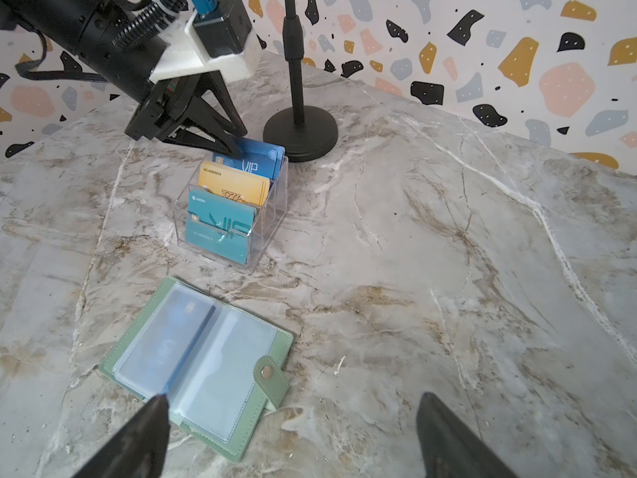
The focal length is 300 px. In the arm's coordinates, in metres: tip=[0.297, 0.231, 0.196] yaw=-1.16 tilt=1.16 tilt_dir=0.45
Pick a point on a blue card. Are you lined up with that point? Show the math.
Blue card: pixel (262, 156)
Where the gripper would land if lowered straight down: (313, 467)
Error right in the picture ≈ -0.042 m
Error up in the picture ≈ 0.266 m
Picture right, in the arm's axes = (cos(yaw), sin(yaw)) = (cos(-1.16), sin(-1.16)) = (0.399, -0.917)
Picture up, in the arm's axes = (-sin(yaw), cos(yaw)) = (0.917, 0.399)
Move = error right · picture right + error up · picture up = -0.042 · (0.399, -0.917) + 0.266 · (0.917, 0.399) = (0.227, 0.145) m
Goal = tip + move = (0.297, 0.231) + (0.227, 0.145) = (0.524, 0.376) m
Length of the move = √(0.227² + 0.145²) = 0.269 m
Lined up (within 0.02 m)? 0.269 ≥ 0.02, so no
